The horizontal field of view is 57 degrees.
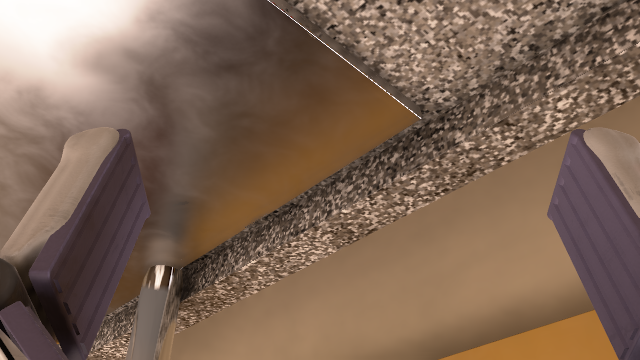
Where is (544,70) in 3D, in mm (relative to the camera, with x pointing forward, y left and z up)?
(521, -199, 97)

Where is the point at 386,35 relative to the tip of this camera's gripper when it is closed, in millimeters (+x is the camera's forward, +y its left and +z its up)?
(386, -53, 126)

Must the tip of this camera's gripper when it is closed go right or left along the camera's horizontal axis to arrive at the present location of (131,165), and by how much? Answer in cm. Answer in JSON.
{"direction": "left", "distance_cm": 4.9}

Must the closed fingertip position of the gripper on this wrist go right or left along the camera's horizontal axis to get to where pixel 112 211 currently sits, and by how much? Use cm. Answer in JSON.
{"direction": "left", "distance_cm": 4.9}

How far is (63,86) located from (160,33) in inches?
4.85

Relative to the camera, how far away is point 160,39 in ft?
1.674

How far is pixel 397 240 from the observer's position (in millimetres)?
1357

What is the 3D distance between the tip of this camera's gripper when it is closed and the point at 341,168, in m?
0.512

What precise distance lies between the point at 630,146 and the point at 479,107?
454 mm

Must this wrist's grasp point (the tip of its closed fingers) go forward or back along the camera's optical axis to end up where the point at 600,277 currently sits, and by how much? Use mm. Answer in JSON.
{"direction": "back", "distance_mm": 23}

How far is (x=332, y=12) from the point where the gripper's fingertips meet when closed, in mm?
393

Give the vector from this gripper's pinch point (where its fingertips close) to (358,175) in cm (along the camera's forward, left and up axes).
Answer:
(52.0, -3.7, 0.3)

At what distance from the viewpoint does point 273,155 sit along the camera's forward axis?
0.632m

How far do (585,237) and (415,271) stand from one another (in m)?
1.178

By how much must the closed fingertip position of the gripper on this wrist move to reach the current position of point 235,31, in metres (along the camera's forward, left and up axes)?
(0.366, 0.079, 0.125)

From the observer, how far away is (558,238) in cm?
105.3

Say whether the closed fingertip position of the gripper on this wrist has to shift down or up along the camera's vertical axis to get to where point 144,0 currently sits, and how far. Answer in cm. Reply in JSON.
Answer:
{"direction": "up", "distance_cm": 14.4}

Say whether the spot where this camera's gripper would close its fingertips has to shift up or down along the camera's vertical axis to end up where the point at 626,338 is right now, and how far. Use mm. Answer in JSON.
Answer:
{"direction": "down", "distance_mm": 31}

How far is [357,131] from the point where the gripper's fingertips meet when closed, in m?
0.467

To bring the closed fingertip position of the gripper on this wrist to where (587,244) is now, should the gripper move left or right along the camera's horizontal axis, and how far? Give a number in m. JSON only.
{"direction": "right", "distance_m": 0.048}
